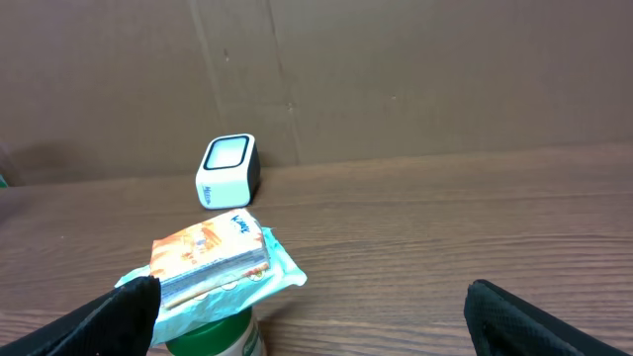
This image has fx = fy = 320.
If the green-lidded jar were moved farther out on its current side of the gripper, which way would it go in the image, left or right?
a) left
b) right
a

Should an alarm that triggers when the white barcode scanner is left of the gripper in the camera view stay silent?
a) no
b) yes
a

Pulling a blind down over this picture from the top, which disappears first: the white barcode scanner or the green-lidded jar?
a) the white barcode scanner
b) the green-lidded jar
a

